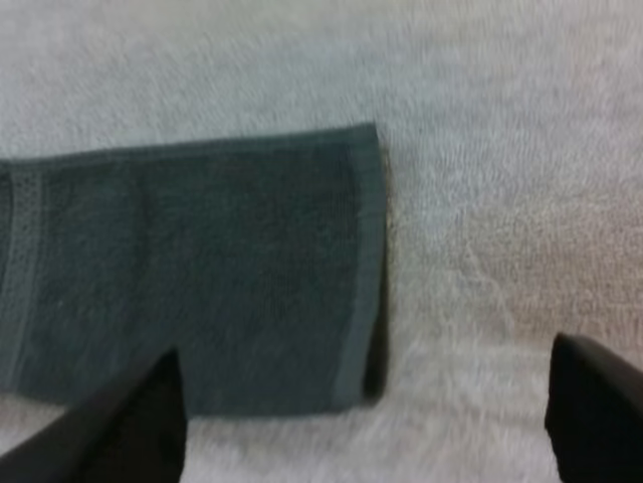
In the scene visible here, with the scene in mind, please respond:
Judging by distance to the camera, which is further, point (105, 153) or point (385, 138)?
point (105, 153)

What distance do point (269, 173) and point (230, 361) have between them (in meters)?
0.103

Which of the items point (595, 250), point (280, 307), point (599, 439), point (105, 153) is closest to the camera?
point (599, 439)

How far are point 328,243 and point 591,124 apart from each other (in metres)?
0.135

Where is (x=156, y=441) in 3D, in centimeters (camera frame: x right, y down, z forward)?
(-2.6, 2.9, 9.4)

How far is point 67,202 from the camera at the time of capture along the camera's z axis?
1.247 ft

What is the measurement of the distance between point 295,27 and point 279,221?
109 millimetres

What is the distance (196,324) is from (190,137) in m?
0.108

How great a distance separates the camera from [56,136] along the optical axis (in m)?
0.390

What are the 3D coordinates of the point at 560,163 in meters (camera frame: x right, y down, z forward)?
(0.105, -0.040, 0.281)

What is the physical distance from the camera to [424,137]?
305mm

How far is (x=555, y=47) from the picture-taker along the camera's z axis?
29.0 centimetres

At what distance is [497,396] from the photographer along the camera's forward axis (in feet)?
0.907

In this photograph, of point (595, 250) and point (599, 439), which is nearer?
point (599, 439)

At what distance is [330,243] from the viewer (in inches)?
12.37

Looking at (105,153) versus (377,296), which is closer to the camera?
(377,296)

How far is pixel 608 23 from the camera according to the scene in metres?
0.283

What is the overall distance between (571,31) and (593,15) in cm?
1.2

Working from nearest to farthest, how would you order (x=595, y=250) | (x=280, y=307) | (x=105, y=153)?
(x=595, y=250) < (x=280, y=307) < (x=105, y=153)

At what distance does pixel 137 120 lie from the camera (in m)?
0.370

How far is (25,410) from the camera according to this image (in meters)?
0.372

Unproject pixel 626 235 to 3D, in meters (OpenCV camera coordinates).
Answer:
(0.129, -0.006, 0.267)

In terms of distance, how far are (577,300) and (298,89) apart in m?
0.178
